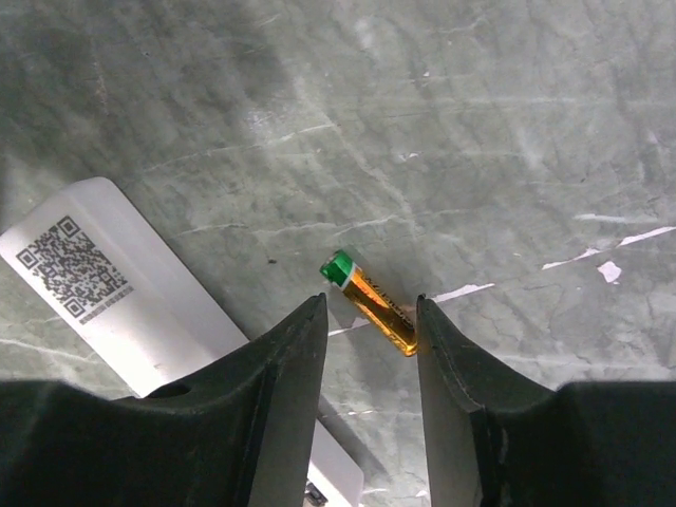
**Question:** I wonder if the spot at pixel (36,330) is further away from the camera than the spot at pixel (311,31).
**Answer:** yes

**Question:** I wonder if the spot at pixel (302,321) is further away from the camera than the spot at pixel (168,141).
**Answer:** no

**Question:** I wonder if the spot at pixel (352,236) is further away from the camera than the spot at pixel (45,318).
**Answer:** no

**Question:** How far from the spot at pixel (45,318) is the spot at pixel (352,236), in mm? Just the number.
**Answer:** 124

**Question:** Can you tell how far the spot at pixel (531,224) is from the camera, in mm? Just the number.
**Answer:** 138

